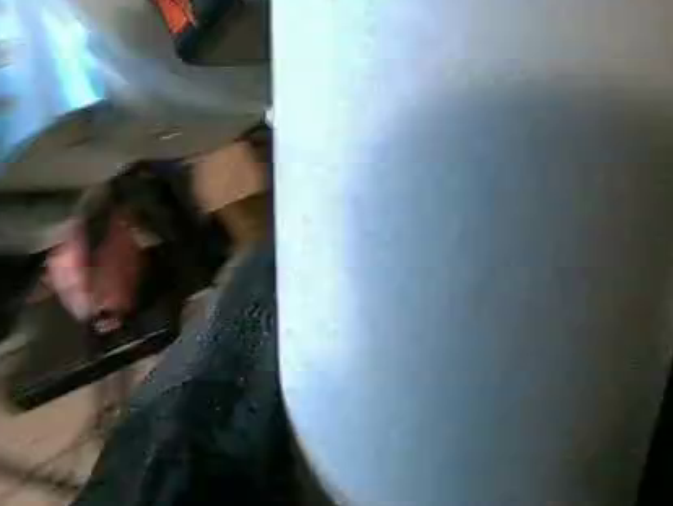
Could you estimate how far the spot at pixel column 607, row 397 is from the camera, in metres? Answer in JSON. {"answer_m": 0.062}
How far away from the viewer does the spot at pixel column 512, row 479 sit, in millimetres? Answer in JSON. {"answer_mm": 64}
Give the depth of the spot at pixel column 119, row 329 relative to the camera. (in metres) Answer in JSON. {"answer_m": 1.179}
